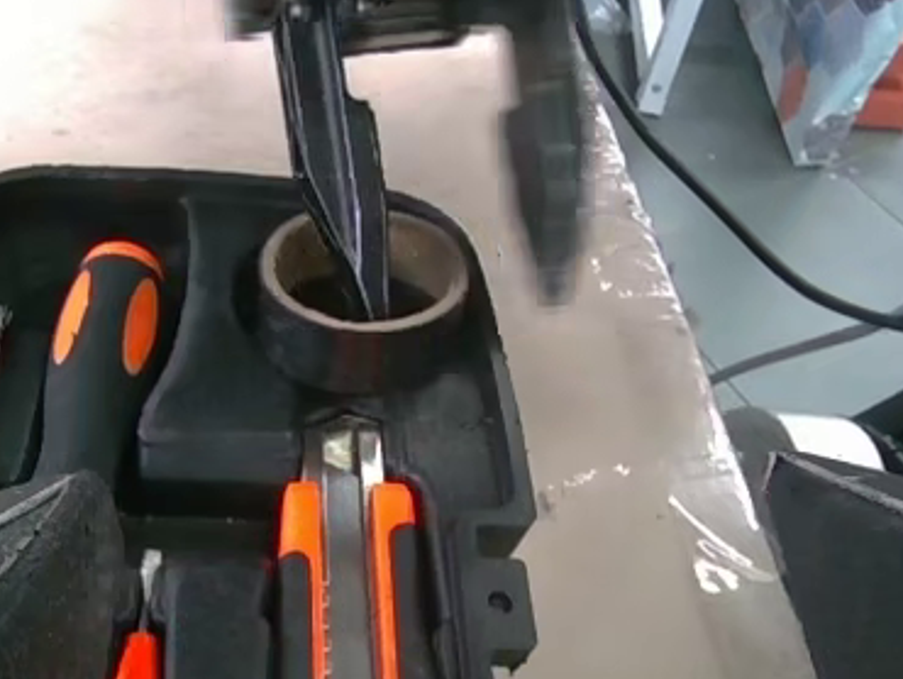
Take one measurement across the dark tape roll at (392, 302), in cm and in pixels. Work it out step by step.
True span ≈ 4.6 cm
Edge pixels: (260, 306), (468, 300)
Span in the image = √((468 - 260)² + (306 - 300)²) = 208 px
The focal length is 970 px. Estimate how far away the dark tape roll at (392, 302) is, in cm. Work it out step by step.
Depth = focal length · true span / span in the image = 970 · 4.6 / 208 = 21.5 cm
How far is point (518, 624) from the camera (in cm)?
18.0
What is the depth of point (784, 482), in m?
0.099
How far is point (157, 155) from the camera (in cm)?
29.2
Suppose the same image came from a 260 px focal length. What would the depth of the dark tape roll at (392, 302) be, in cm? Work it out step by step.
Depth = focal length · true span / span in the image = 260 · 4.6 / 208 = 5.8 cm
